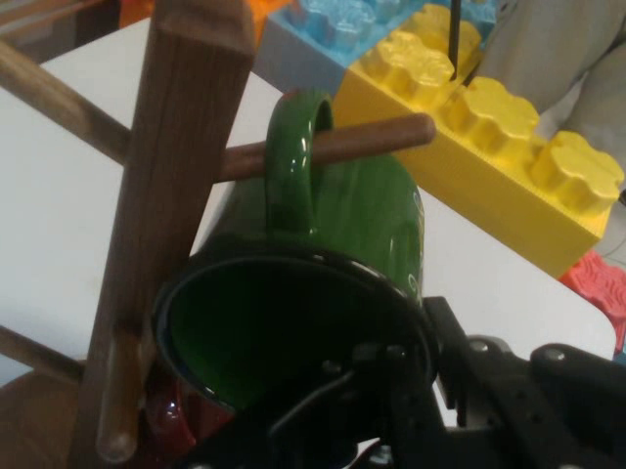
Straight-line distance, pixel [546, 206] to pixel [515, 137]? Measure in inches. Format: JSON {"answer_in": 4.4}
How far off is pixel [603, 47] from whoever took this picture? Measure in inches. Format: JSON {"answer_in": 38.0}
Pixel [587, 310] is how far from the camera? Measure in inches. Format: JSON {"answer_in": 23.6}
What's the depth of pixel [489, 128] in this frame? Measure in inches. Format: JSON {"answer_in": 35.0}
How far away does pixel [515, 137] sit from the point where this was shot? Measure in inches. Format: JSON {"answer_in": 34.9}
Less than 72 inches between the lens and pixel [479, 136]? Format: JSON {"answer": true}
